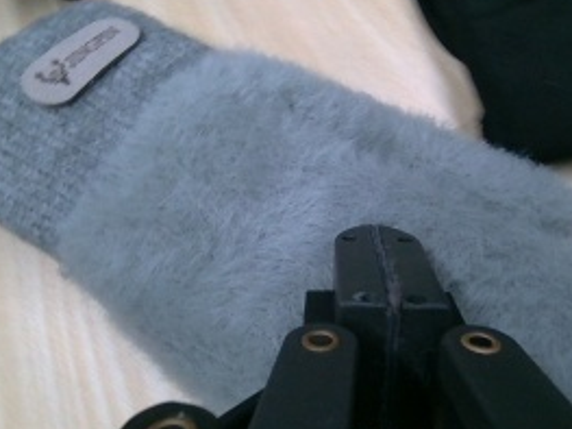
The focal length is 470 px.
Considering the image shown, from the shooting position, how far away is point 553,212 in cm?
10.4

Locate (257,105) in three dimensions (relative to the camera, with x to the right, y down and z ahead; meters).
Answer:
(-0.008, -0.031, 0.137)

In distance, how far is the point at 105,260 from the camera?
0.444 feet

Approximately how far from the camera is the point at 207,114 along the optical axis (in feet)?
0.471

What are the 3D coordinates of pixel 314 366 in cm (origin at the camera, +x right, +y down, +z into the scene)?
(0.4, 2.1, 6.4)

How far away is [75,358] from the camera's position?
5.62 inches

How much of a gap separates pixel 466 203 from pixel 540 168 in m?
0.023

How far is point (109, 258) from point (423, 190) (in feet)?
0.285

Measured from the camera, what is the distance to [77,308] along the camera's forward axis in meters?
0.150

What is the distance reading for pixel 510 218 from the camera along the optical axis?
10.5 cm

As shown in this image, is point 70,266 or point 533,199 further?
point 70,266

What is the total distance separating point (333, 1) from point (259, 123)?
0.231 feet

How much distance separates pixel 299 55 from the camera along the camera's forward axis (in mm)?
168

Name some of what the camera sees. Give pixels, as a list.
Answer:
- grey mitten (225, 173)

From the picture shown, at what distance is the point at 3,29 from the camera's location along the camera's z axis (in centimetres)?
21.4

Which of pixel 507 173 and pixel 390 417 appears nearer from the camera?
pixel 390 417

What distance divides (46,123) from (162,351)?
8.7 cm

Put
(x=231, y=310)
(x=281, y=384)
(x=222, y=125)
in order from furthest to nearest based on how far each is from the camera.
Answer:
1. (x=222, y=125)
2. (x=231, y=310)
3. (x=281, y=384)
